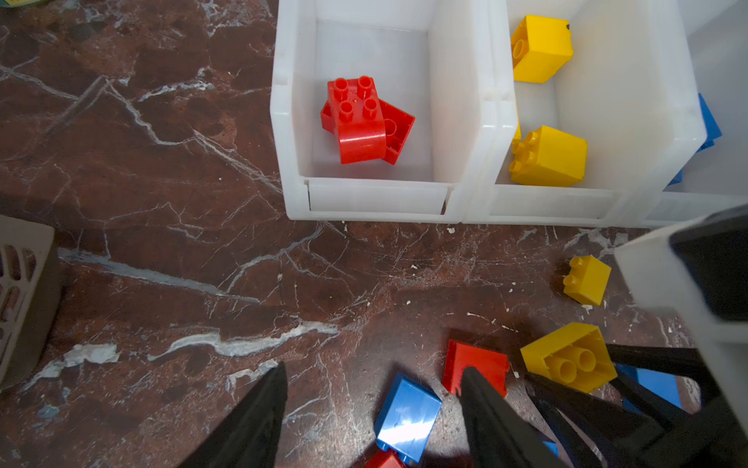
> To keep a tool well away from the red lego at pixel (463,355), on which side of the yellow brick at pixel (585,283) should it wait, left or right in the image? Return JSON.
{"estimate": "right"}
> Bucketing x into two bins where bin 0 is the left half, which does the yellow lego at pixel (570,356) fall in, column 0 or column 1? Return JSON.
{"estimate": "column 1"}
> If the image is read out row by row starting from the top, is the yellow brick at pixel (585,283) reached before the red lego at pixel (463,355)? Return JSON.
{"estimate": "yes"}
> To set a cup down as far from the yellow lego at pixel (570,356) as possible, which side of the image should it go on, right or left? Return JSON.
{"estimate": "left"}
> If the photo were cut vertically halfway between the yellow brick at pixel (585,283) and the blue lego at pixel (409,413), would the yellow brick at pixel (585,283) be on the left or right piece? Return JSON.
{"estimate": "right"}
